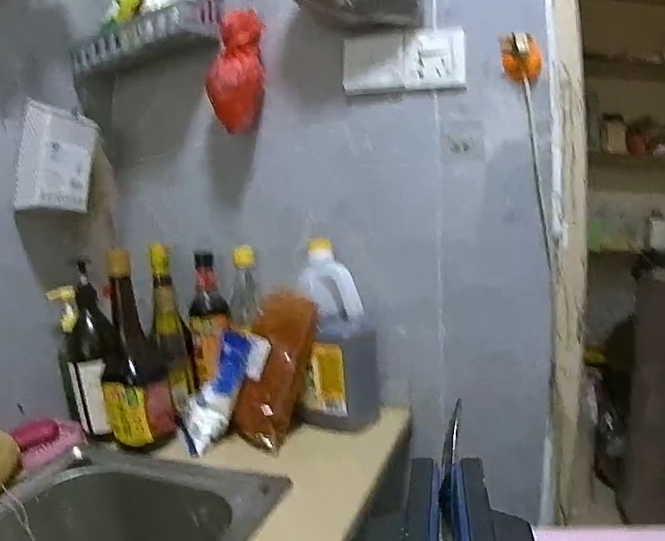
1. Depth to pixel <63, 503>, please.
The depth is 56.7 cm.
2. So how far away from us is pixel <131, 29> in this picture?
69.7 cm from the camera.
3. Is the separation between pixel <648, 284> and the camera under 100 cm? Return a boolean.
false
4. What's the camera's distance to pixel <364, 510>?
That's 48.7 cm.
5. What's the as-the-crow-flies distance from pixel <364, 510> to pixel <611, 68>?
That's roughly 196.0 cm.
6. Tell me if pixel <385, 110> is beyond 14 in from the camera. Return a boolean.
true
